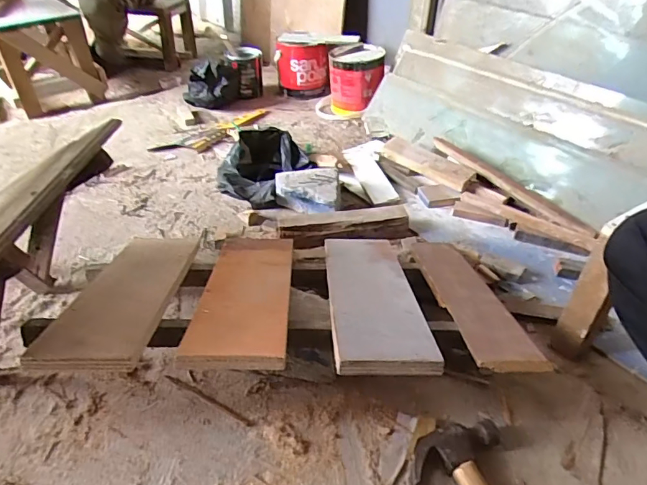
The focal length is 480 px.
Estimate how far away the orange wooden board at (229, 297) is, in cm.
64.5
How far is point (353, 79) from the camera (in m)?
1.270
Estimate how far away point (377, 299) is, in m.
0.643
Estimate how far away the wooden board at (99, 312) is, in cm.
63.1
